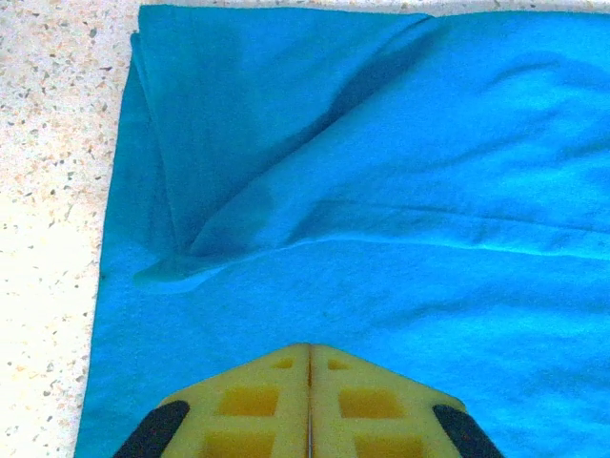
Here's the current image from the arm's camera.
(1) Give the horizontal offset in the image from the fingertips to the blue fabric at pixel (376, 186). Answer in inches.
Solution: right by 1.1
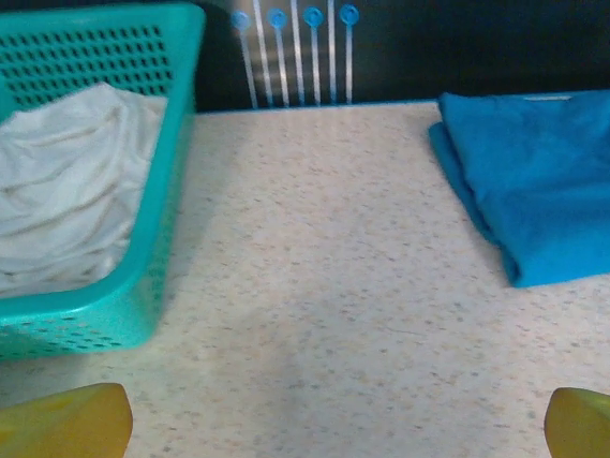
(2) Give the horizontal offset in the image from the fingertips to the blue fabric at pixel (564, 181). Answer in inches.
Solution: right by 7.3
